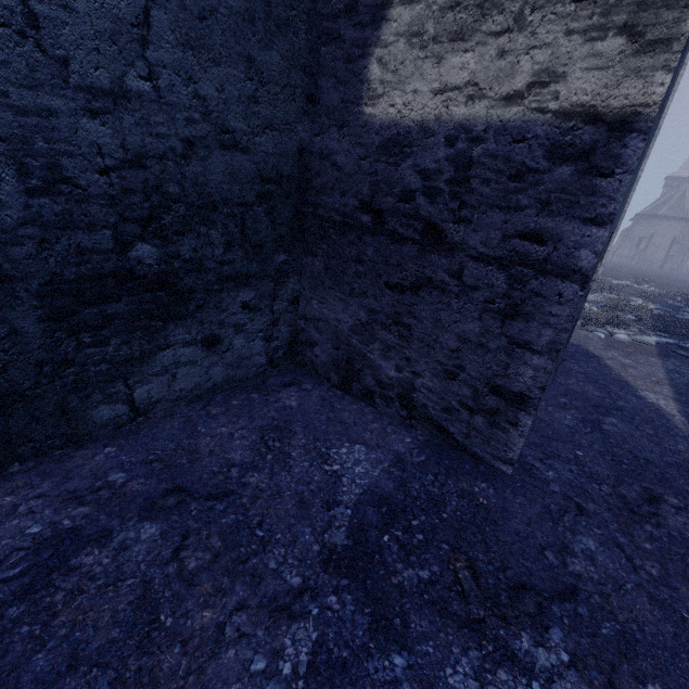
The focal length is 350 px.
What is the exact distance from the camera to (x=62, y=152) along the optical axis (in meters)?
1.92

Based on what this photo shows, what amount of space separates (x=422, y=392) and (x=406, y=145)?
2053mm

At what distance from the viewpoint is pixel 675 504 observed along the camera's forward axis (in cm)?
282

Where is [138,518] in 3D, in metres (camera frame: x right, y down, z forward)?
(-1.20, 1.01, 2.02)

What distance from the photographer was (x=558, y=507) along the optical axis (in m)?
2.59

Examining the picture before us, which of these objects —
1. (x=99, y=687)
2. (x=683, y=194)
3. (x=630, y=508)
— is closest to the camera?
(x=99, y=687)

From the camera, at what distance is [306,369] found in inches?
157

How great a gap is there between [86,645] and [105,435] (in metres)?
1.48

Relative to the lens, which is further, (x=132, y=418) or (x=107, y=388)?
(x=132, y=418)

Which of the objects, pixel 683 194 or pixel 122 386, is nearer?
pixel 122 386

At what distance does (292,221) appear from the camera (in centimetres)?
337

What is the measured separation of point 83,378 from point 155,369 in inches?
19.1

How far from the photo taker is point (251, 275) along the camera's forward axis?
10.5ft

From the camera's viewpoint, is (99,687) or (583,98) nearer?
(99,687)

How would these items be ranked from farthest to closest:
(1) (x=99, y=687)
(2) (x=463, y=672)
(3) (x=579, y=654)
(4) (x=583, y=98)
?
1. (4) (x=583, y=98)
2. (3) (x=579, y=654)
3. (2) (x=463, y=672)
4. (1) (x=99, y=687)

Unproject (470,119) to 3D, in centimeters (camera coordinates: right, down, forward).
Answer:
(88, -157, 244)

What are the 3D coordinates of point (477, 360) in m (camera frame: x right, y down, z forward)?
(1.07, 0.13, 2.78)

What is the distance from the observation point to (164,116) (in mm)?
2243

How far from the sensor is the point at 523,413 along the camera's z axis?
2.67m

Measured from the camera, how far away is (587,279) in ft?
7.35

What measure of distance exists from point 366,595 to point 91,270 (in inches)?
98.4

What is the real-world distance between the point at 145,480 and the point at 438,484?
6.76 feet

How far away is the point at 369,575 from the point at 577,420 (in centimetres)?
322
